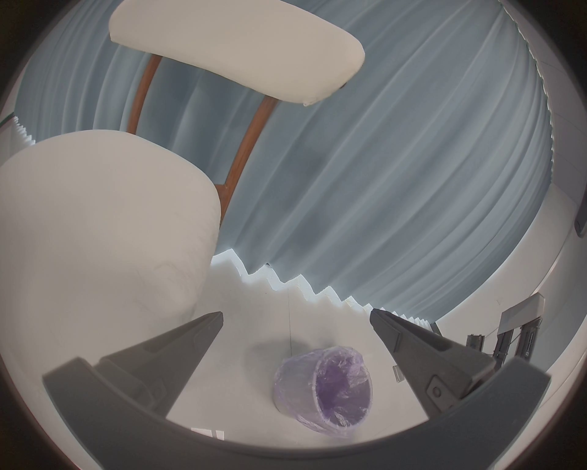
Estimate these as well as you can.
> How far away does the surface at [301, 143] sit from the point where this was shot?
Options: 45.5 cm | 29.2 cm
45.5 cm
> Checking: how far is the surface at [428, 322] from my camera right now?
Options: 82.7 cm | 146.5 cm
146.5 cm
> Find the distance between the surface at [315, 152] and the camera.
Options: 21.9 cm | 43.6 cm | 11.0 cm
43.6 cm
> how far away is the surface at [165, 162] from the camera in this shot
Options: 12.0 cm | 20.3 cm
20.3 cm
